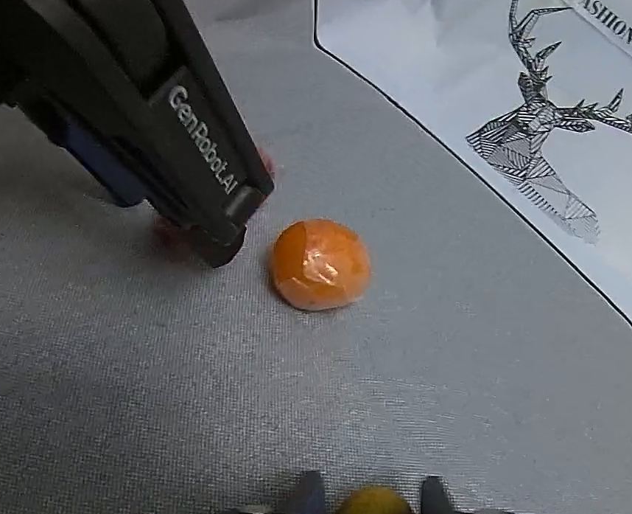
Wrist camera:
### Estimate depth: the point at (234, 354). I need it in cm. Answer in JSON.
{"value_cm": 19.4}

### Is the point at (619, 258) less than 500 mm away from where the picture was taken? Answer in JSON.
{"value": true}

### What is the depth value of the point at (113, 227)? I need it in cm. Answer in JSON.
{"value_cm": 21.1}

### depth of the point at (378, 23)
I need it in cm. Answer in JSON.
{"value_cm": 46.3}

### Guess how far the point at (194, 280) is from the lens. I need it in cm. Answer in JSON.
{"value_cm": 21.0}

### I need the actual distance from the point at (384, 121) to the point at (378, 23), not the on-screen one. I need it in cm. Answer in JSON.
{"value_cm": 14.7}

